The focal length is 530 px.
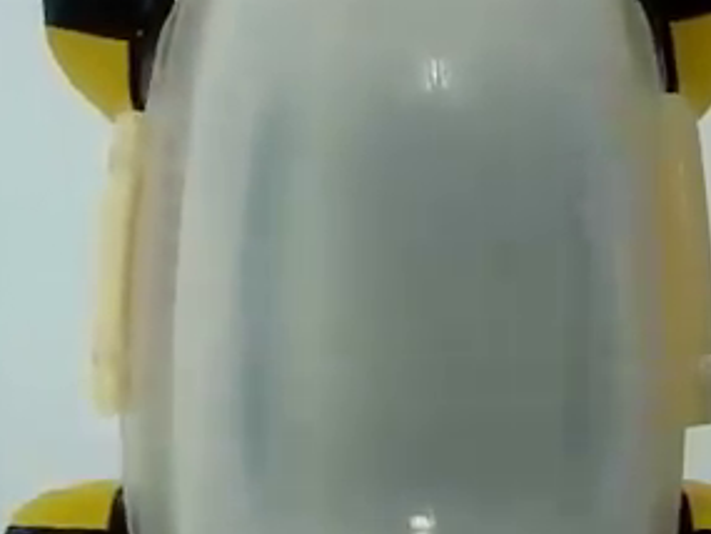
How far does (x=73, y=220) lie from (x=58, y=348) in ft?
0.163

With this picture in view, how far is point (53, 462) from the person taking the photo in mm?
177

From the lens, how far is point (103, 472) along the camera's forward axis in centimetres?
17.3

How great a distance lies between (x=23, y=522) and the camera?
7.5 centimetres

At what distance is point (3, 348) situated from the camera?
7.43 inches

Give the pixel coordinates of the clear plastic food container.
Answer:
(402, 315)

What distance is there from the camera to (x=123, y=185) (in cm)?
10.1

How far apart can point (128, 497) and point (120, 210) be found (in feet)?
0.191

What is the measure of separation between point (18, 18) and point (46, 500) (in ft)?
0.822

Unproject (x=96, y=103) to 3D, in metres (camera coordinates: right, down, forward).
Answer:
(-0.060, -0.036, 0.107)

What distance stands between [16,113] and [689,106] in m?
0.261

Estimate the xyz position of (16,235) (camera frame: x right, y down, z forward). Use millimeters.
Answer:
(-148, -11, 194)

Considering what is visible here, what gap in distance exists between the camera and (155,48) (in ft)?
0.335

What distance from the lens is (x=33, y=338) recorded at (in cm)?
18.6

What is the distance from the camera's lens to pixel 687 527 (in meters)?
0.073
